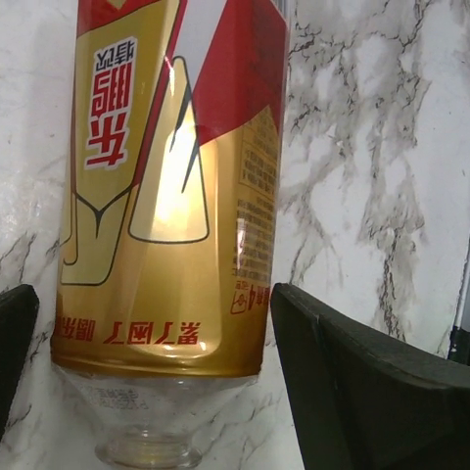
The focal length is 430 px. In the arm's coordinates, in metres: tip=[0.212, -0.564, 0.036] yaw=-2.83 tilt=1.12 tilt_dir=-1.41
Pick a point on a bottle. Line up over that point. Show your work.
Bottle: pixel (182, 59)
Going straight down, the gripper lands at: (152, 293)
Error right in the image: about -0.004 m
Error up in the image: about 0.061 m
Image right, in the arm's axes = (cos(yaw), sin(yaw)) = (cos(-2.83), sin(-2.83)) = (-0.952, -0.307)
Image up, in the arm's axes = (-sin(yaw), cos(yaw)) = (0.307, -0.952)
Move = error right * image right + error up * image up = -0.004 * (-0.952, -0.307) + 0.061 * (0.307, -0.952) = (0.023, -0.057) m
Goal = tip + move = (0.212, -0.564) + (0.023, -0.057) = (0.235, -0.621) m
Distance to move = sqrt(0.023^2 + (-0.057)^2) = 0.061 m
Lined up already (within 0.02 m)? 0.061 >= 0.02, so no
